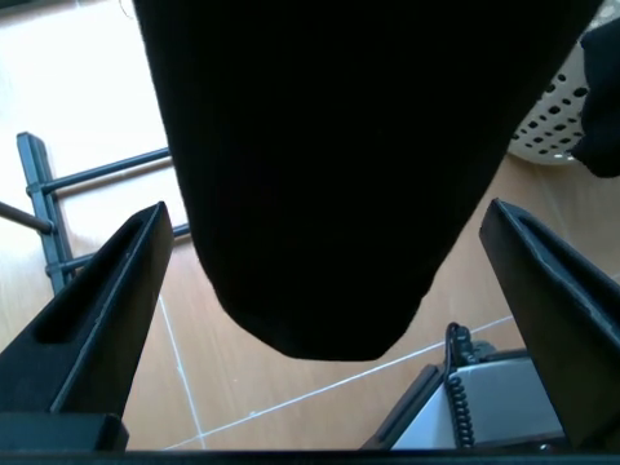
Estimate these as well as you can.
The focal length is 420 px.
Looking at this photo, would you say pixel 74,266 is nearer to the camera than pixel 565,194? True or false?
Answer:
true
